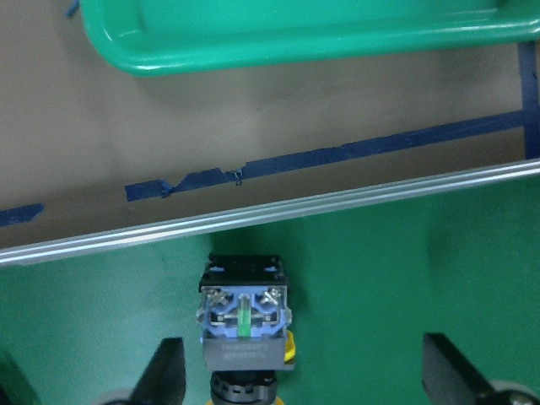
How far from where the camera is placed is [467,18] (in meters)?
0.210

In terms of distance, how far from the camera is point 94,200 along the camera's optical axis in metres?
0.239

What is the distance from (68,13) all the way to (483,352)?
28.1 cm

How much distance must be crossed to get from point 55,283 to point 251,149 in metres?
0.124

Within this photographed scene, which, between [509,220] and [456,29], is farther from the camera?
[456,29]

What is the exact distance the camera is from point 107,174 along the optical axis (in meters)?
0.236

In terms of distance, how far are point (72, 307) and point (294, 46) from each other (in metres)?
0.164

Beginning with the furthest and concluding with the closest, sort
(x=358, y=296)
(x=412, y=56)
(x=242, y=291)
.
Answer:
(x=412, y=56)
(x=358, y=296)
(x=242, y=291)

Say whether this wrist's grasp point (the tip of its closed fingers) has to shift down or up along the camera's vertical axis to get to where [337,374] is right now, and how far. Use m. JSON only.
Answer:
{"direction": "down", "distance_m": 0.027}

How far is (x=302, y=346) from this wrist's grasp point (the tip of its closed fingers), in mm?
32

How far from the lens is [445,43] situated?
7.89 inches

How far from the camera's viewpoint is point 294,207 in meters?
0.179

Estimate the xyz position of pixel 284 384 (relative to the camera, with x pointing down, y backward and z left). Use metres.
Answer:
(0.089, -0.193, -0.006)

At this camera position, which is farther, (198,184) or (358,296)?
(198,184)

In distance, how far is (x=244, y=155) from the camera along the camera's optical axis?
0.772ft

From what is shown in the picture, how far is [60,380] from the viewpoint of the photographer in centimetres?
18.7

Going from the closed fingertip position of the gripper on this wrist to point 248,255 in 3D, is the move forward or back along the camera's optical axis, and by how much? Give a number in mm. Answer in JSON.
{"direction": "forward", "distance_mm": 19}

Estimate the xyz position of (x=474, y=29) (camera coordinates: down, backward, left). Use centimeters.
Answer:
(-8.8, -19.9, -10.4)

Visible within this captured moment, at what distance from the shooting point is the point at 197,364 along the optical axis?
0.190m

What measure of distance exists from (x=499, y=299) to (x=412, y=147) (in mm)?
98

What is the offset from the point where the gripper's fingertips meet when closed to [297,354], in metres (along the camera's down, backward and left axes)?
(0.016, -0.030, -0.001)

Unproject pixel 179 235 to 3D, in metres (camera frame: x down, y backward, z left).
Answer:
(0.015, -0.175, 0.041)

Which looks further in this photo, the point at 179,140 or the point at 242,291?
the point at 179,140

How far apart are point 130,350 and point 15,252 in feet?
0.225

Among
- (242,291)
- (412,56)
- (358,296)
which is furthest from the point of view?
(412,56)

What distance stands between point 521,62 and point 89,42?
248 millimetres

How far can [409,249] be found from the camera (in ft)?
0.590
